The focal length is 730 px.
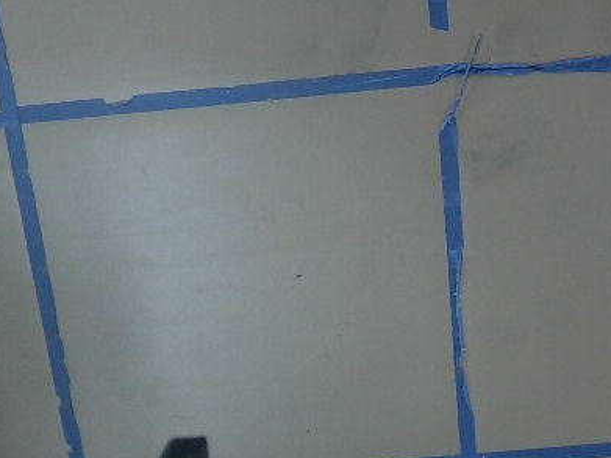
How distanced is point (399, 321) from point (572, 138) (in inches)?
5.68

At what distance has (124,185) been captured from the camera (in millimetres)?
422

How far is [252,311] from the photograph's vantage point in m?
0.434

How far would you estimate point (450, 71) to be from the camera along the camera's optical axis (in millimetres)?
384

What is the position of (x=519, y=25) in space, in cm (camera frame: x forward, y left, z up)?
(37.5, -11.4, 10.9)

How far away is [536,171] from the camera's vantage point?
0.395 meters

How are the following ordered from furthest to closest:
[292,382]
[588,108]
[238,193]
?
[292,382], [238,193], [588,108]

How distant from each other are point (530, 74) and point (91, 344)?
30.0 centimetres

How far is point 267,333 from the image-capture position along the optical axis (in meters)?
0.437

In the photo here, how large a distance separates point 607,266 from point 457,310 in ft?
0.294

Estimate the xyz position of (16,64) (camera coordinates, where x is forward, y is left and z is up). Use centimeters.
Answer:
(41.0, 15.8, 9.1)

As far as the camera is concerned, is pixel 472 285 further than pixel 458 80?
Yes

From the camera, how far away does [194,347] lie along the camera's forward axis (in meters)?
0.444

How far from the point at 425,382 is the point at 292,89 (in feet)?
0.622

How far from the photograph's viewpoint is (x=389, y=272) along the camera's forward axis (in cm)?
41.9

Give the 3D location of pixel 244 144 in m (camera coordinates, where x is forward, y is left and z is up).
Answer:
(0.408, 0.034, 0.047)

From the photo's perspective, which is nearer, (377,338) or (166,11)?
(166,11)

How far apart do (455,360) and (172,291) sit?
0.171 m

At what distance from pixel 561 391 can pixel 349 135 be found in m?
0.199

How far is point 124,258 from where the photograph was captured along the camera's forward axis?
1.423 feet

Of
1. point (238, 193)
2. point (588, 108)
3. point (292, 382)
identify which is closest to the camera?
point (588, 108)

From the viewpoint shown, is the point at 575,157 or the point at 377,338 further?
the point at 377,338

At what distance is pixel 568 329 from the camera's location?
41.8cm
